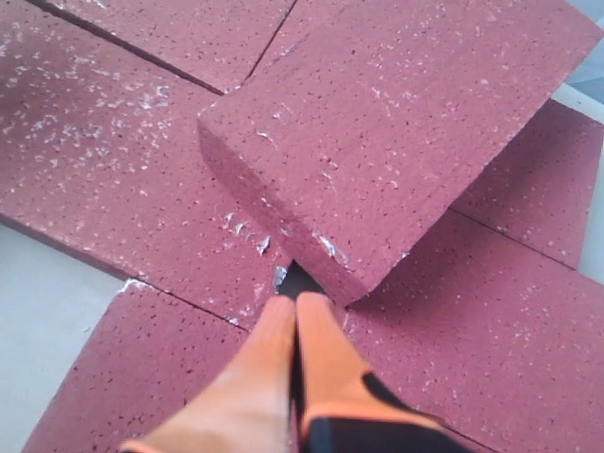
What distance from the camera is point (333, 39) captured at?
253mm

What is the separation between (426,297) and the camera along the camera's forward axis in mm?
265

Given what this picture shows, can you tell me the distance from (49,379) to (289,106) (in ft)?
0.66

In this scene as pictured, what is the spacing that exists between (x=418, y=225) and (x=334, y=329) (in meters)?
0.14

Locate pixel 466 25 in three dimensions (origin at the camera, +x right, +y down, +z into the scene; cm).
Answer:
(9.6, -10.5, 27.2)

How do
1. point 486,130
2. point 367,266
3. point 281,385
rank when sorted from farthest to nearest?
point 486,130
point 367,266
point 281,385

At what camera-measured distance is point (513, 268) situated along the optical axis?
11.02 inches

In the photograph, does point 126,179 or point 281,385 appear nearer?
point 281,385

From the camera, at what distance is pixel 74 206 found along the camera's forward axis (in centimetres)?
25.0

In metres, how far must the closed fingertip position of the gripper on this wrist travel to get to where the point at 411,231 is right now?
0.12

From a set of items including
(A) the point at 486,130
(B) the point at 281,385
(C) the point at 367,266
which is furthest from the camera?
(A) the point at 486,130

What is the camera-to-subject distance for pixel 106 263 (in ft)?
0.80

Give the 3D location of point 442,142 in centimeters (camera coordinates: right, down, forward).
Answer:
(7.3, -3.3, 24.3)

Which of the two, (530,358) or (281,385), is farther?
(530,358)

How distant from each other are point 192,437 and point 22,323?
258 mm

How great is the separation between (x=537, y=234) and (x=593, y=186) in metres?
0.06

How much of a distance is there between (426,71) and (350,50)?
4.3 centimetres

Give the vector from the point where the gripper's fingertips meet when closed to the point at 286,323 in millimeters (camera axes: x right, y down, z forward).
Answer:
(-3, -7, -22)

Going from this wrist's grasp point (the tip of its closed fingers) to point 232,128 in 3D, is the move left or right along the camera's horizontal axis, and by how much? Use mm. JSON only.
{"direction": "left", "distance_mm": 33}

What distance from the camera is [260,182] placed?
22.4 centimetres

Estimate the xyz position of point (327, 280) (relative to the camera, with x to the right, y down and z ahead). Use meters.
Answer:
(0.014, 0.038, 0.239)

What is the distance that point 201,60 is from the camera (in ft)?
0.95

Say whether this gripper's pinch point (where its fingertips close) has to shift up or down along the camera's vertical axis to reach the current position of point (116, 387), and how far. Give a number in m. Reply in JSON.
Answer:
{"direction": "down", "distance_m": 0.055}

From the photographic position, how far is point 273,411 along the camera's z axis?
6.8 centimetres

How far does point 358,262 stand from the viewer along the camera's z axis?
21.4cm

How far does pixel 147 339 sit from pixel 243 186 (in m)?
0.09

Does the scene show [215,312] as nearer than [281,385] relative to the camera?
No
